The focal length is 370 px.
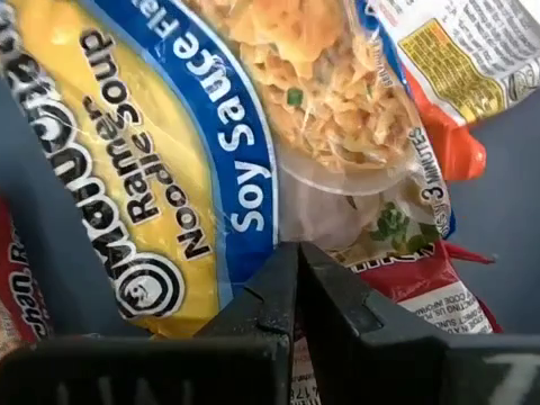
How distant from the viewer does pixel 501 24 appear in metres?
0.10

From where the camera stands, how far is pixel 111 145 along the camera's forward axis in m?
0.09

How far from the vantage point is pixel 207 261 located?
0.10 metres

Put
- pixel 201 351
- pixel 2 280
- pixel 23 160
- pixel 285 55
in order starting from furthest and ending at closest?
pixel 23 160 → pixel 2 280 → pixel 285 55 → pixel 201 351

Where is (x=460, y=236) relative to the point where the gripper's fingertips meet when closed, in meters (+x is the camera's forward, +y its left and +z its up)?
(0.013, -0.053, 0.007)

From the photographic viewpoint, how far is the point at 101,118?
0.09 meters

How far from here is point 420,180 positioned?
99mm

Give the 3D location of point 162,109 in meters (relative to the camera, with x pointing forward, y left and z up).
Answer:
(0.092, 0.027, 0.023)

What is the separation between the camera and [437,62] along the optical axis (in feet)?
0.35

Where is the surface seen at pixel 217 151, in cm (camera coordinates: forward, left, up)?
(9.2, 1.3, 1.3)

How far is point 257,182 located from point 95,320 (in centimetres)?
8.0

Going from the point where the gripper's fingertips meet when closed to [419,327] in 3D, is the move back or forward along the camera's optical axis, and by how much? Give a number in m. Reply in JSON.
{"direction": "back", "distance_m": 0.049}

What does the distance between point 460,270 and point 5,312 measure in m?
0.14

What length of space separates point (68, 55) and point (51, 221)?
69 millimetres

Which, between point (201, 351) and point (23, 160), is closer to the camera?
point (201, 351)

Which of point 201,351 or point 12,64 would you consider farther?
point 12,64

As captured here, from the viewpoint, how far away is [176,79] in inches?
3.57

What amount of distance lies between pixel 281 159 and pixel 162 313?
50mm

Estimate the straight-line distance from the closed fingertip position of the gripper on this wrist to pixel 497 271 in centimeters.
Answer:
6.4

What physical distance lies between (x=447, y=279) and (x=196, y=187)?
0.07 metres

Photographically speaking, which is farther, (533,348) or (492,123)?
(492,123)

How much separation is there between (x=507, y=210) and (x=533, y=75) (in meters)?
0.04

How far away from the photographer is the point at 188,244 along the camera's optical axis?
0.310ft

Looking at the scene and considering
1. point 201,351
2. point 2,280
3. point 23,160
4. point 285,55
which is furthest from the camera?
point 23,160

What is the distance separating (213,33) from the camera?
0.297ft

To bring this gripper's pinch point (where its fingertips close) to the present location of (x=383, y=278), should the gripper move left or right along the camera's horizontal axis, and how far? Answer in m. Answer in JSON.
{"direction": "right", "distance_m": 0.020}

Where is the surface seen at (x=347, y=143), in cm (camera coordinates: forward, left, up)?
(9.5, -2.0, 1.5)
